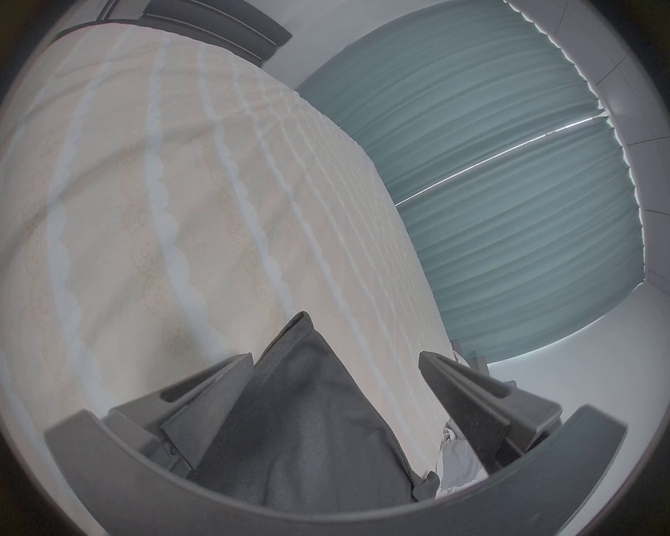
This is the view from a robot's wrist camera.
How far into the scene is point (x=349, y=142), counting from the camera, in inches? About 28.0 inches from the camera.
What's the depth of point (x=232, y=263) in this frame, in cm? It's about 13.2 centimetres away.
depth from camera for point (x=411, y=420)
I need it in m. Looks like 0.281 metres.
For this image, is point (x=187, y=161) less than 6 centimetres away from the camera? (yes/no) no
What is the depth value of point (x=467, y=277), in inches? 49.3 inches from the camera.
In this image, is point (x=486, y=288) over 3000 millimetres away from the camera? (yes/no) no
